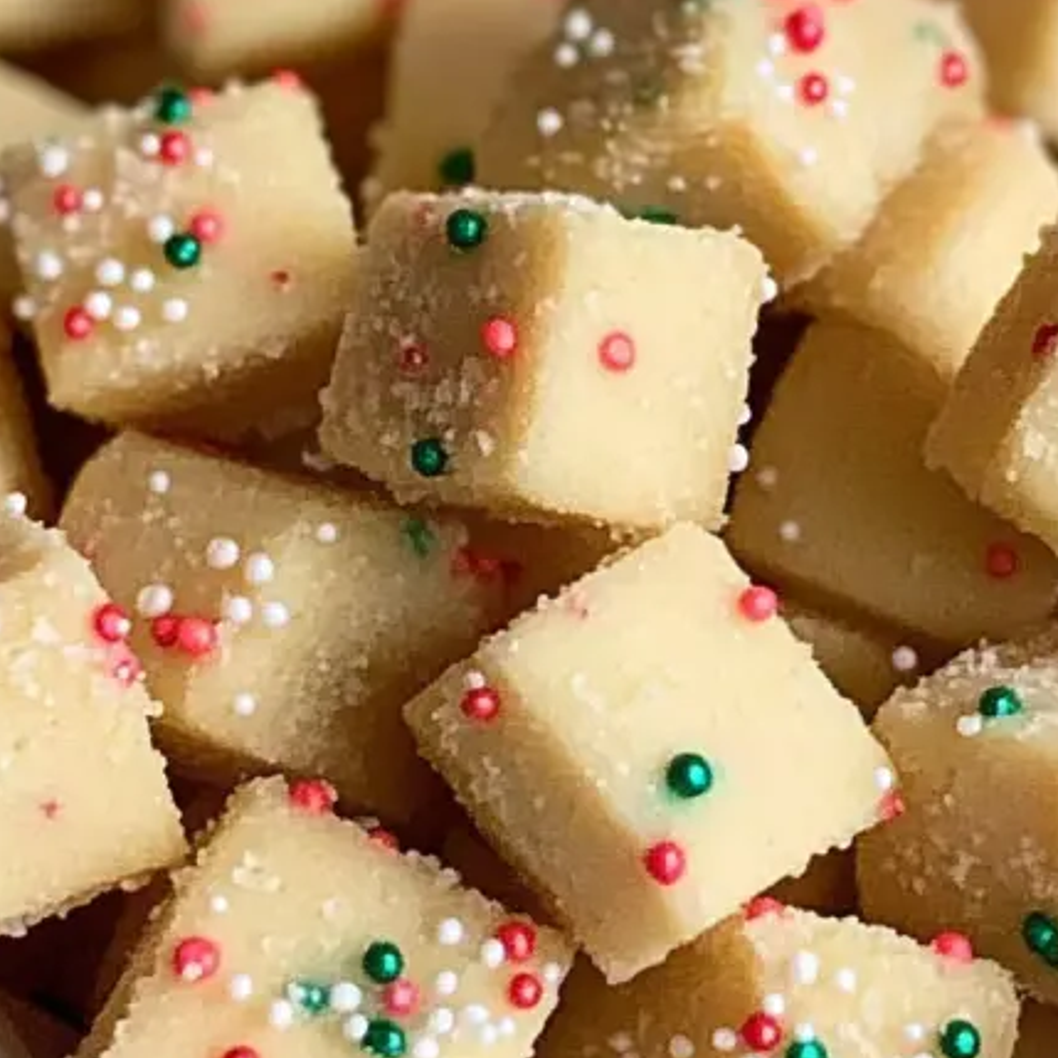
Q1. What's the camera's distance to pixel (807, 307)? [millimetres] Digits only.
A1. 144

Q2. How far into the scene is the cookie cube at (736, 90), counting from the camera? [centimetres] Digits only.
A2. 14.0

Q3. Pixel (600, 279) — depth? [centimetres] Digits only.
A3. 13.1

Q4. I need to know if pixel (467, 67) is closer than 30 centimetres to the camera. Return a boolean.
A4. true

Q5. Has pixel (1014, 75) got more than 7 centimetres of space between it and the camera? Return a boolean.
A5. true

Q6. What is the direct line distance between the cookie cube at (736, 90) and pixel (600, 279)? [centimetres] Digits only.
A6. 1.4

